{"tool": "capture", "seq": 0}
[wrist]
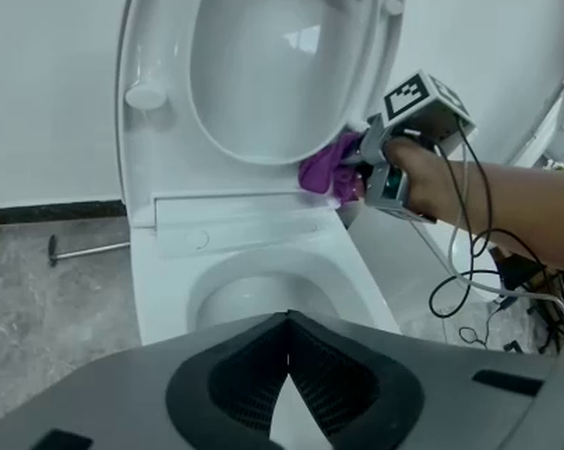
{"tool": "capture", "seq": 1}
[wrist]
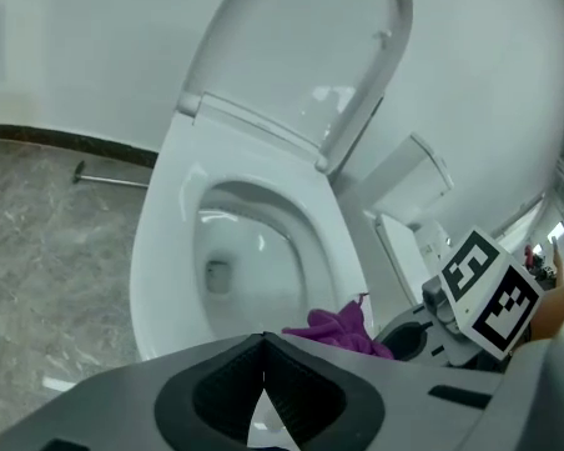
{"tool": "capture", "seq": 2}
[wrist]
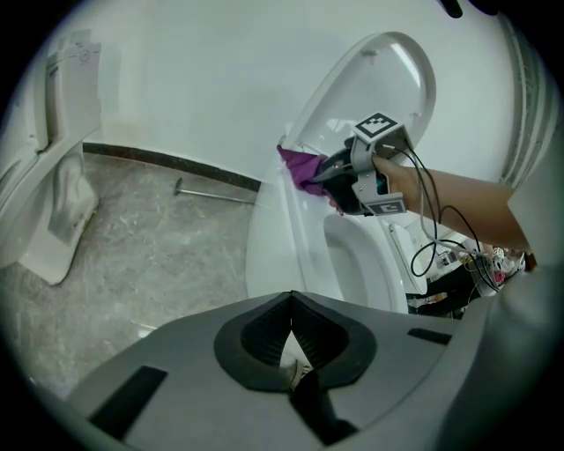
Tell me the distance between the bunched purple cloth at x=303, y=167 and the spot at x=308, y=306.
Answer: 23.4 cm
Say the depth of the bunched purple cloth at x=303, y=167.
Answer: 24.5 cm
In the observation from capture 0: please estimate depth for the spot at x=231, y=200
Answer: 33.3 cm
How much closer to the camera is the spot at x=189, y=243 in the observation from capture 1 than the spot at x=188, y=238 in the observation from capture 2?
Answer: 34.1 cm
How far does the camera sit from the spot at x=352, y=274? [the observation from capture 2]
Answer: 44.3 cm
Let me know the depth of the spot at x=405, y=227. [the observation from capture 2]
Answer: 80.0 cm
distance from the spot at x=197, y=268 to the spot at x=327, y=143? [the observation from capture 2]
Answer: 66.0 cm
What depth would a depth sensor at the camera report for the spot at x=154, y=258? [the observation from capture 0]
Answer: 24.2 cm
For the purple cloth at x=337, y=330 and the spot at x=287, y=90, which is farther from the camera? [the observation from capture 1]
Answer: The spot at x=287, y=90
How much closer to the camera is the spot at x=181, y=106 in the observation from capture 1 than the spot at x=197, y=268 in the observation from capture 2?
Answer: 18.1 cm
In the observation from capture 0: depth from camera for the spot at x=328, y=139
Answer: 31.9 cm
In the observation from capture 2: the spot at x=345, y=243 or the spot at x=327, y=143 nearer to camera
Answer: The spot at x=327, y=143
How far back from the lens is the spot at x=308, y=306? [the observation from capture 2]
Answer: 8.2 cm
